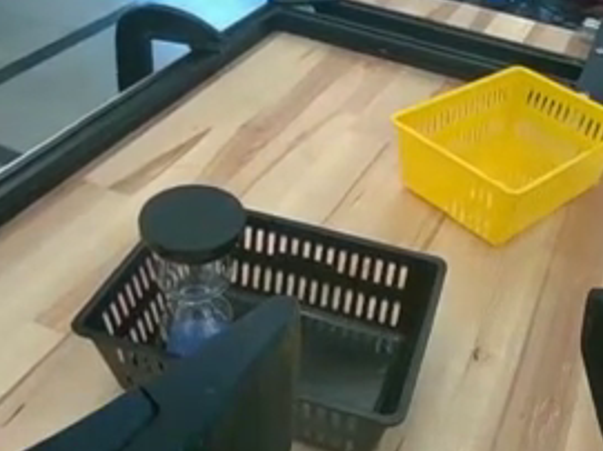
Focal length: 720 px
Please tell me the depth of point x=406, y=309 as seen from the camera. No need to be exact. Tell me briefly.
Roughly 394 millimetres from the viewpoint.

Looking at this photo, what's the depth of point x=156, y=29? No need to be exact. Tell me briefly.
It's 643 millimetres away.

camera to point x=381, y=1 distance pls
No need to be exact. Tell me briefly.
778 millimetres or so.

